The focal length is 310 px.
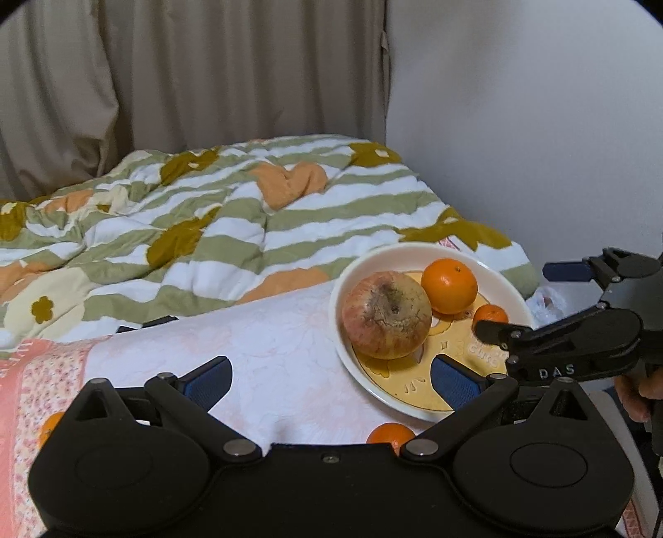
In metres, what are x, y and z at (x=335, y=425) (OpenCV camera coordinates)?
(0.003, 0.106, 0.224)

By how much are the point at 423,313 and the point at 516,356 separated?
8.6cm

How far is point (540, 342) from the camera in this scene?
0.510 ft

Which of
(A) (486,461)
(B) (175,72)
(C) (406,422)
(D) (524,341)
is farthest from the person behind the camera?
(B) (175,72)

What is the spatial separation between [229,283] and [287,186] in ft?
1.185

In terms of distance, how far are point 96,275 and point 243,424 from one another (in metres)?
0.582

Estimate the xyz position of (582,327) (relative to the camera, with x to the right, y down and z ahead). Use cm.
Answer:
(14.8, 2.3, 13.6)

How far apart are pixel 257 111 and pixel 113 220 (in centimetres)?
76.6

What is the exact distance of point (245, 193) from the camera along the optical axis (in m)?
0.708

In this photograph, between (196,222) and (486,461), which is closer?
(486,461)

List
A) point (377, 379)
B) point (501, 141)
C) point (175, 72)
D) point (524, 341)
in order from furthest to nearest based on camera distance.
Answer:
point (175, 72)
point (501, 141)
point (377, 379)
point (524, 341)

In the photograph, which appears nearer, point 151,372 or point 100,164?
point 151,372

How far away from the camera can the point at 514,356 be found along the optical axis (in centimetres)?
15.6

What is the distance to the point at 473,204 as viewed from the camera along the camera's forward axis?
2.869 feet

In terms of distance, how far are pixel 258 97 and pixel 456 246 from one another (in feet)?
3.590

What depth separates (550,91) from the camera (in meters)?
0.470

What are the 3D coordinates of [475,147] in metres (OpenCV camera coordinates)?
(0.431, -0.421, 0.782)

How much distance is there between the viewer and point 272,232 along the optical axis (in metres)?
0.707

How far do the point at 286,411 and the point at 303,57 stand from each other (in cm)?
128.0

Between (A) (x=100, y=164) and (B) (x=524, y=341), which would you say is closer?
(B) (x=524, y=341)

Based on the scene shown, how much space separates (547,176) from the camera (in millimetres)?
585

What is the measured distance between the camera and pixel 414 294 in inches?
9.24

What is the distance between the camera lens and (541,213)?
639 mm
